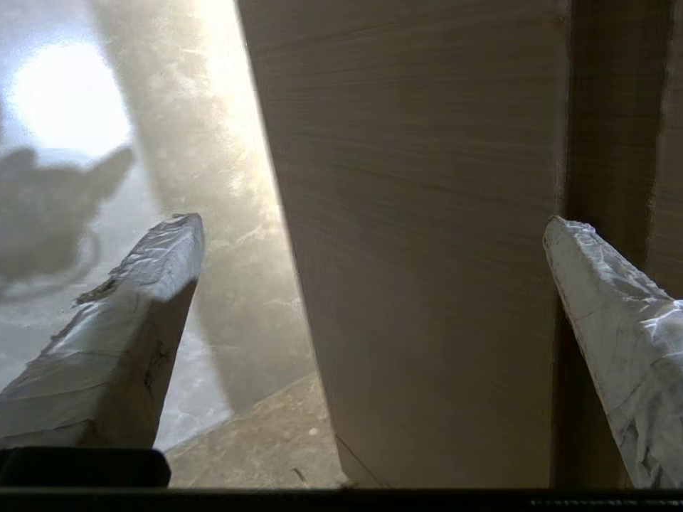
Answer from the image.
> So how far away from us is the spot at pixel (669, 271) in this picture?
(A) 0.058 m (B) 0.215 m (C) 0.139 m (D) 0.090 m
C
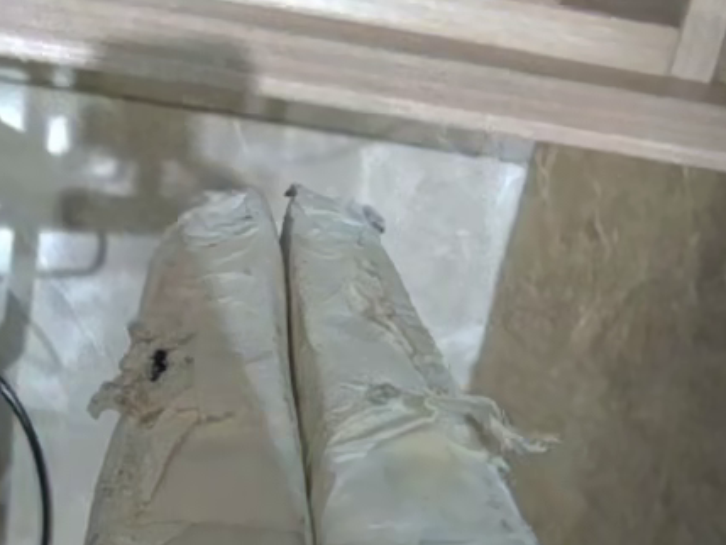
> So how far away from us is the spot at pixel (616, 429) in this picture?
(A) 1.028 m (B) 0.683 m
B
